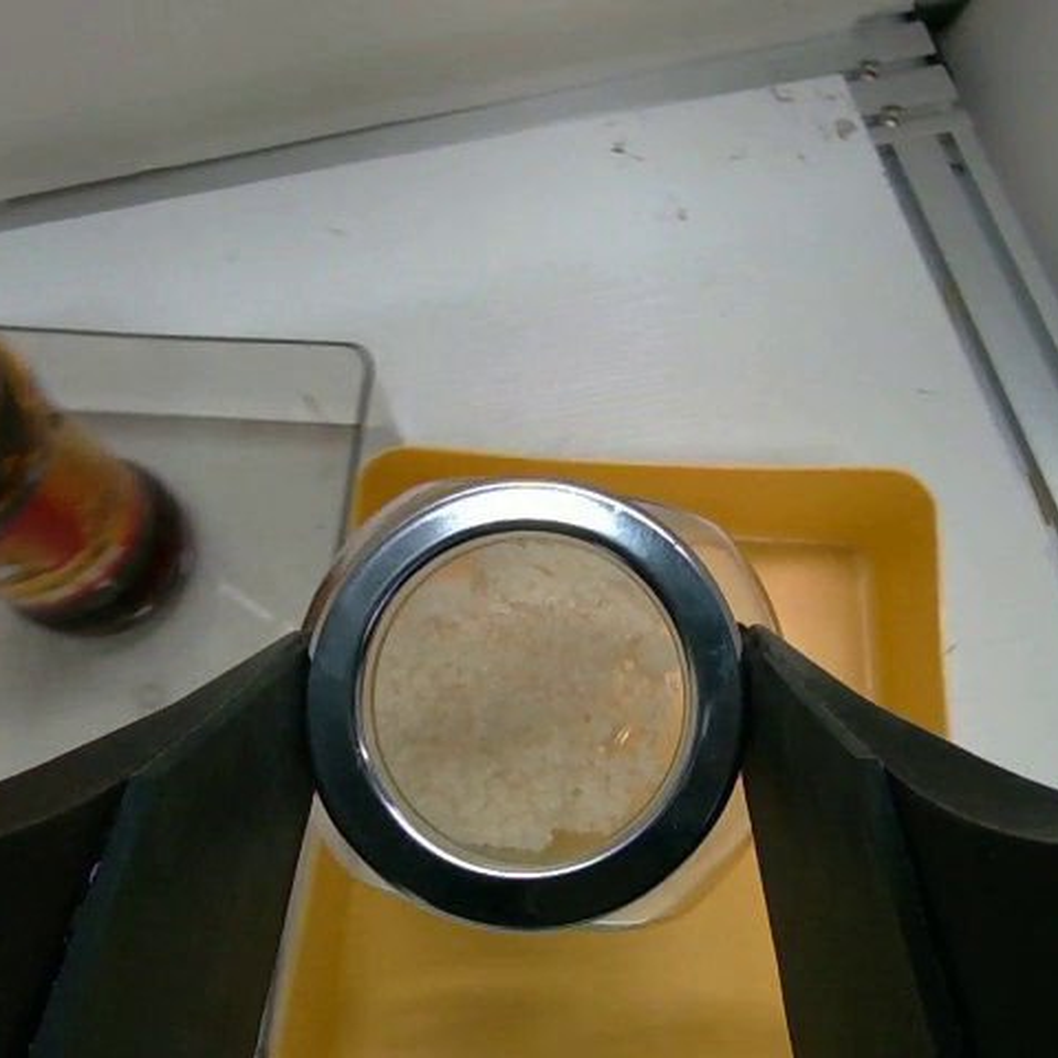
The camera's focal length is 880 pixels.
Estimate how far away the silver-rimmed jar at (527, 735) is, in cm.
14.8
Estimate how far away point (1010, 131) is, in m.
0.407
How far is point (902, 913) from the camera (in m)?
0.075
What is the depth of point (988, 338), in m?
0.359
